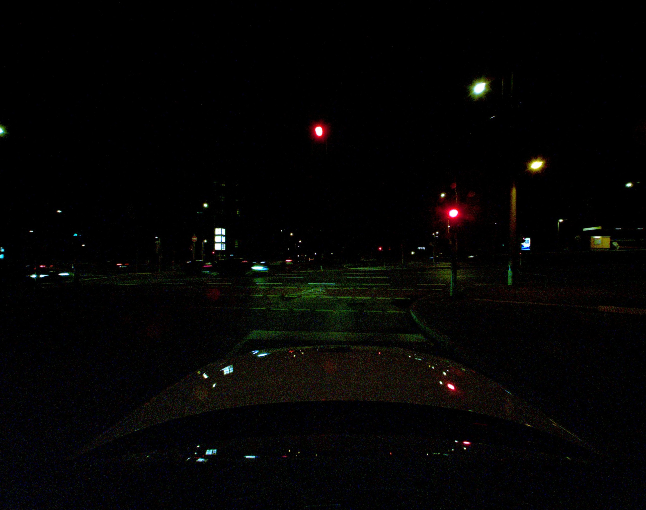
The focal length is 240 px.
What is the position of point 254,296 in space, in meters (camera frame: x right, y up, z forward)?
(-2.83, -1.64, 9.32)

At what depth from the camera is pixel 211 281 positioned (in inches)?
602

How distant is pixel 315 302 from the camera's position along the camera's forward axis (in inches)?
313

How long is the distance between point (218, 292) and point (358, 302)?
6.03 m

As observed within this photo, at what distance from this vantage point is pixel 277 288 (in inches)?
453

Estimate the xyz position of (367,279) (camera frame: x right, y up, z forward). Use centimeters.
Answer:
(254, -165, 1536)

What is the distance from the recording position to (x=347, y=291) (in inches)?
412

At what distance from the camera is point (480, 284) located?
13.0m

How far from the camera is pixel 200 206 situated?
60233 mm

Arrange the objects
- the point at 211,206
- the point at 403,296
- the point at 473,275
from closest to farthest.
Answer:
the point at 403,296 → the point at 473,275 → the point at 211,206

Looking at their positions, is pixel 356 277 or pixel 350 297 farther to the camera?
pixel 356 277

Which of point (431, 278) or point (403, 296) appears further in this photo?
point (431, 278)

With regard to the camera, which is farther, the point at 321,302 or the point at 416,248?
the point at 416,248

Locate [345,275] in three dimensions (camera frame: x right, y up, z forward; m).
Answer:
(1.36, -1.65, 18.29)

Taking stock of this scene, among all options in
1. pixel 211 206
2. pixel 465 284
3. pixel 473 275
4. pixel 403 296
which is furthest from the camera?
pixel 211 206

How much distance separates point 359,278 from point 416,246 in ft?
166

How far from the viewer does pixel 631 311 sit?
18.4ft

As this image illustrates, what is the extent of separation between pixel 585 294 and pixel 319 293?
9053mm

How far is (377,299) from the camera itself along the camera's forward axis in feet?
28.7

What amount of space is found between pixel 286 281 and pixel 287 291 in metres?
4.40

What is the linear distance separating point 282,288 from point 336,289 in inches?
100

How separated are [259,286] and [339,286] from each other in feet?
13.3

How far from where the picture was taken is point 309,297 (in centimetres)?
911
